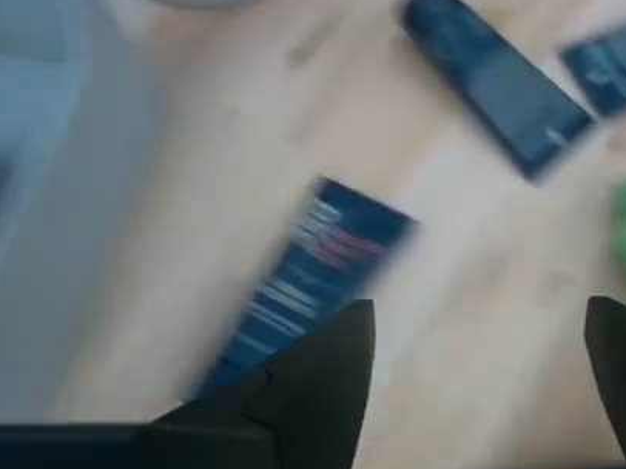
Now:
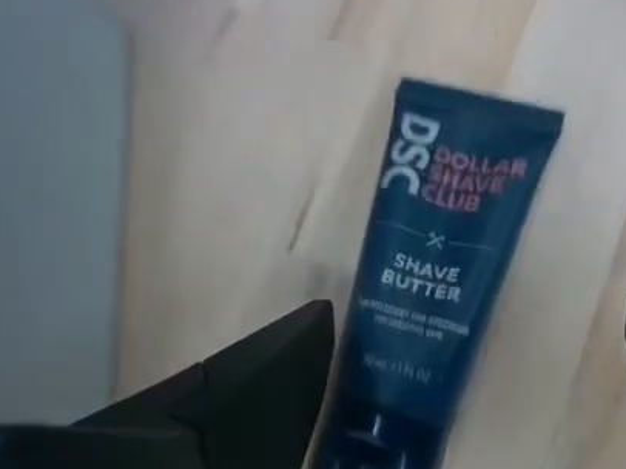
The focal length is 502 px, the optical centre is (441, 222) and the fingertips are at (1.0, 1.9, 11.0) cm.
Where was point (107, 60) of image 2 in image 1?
[149, 123]
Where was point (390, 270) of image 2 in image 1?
[274, 287]
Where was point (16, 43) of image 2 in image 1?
[108, 107]
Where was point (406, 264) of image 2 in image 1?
[285, 286]
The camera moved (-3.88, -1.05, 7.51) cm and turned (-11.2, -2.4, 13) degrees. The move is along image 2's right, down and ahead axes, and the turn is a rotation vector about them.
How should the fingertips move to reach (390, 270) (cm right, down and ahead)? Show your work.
Same point in image 1: (274, 287)
Lens distortion: small
Corrected for the turn = (274, 287) rotated by (11.2, 2.4, -13) degrees = (306, 222)
Disparity in x = 306 - 390 = -84 px
Pixels from centre = 306 - 441 = -135 px
Depth = (focal length * move right - pixels from centre * move ahead) / disparity = (502 * (-3.88) - (-135) * 7.51) / (-84) = (-1947.76 - (-1013.85)) / (-84) = -933.91 / (-84) = 11.1 cm
Right of the camera = (x - centre x) * depth / focal length = (390 - 441) * 11.1 / 502 = -1.1 cm
Down from the camera = (y - centre y) * depth / focal length = (270 - 222) * 11.1 / 502 = 1.1 cm
Offset = (right, down, depth) - fingertips = (-1.1, 1.1, 11.1) - (1.0, 1.9, 11.0) = (-2.1, -0.8, 0.1) cm
Would closing now pinch that exact spot? maybe
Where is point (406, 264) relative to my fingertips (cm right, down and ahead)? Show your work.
Same point in image 1: (285, 286)
Lens distortion: small
Corrected for the turn = (285, 286) rotated by (11.2, 2.4, -13) degrees = (316, 218)
Disparity in x = 316 - 406 = -90 px
Pixels from centre = 316 - 441 = -125 px
Depth = (focal length * move right - pixels from centre * move ahead) / disparity = (502 * (-3.88) - (-125) * 7.51) / (-90) = (-1947.76 - (-938.75)) / (-90) = -1009.01 / (-90) = 11.2 cm
Right of the camera = (x - centre x) * depth / focal length = (406 - 441) * 11.2 / 502 = -0.8 cm
Down from the camera = (y - centre y) * depth / focal length = (264 - 222) * 11.2 / 502 = 0.9 cm
Offset = (right, down, depth) - fingertips = (-0.8, 0.9, 11.2) - (1.0, 1.9, 11.0) = (-1.8, -1.0, 0.2) cm
Would closing now pinch that exact spot? maybe
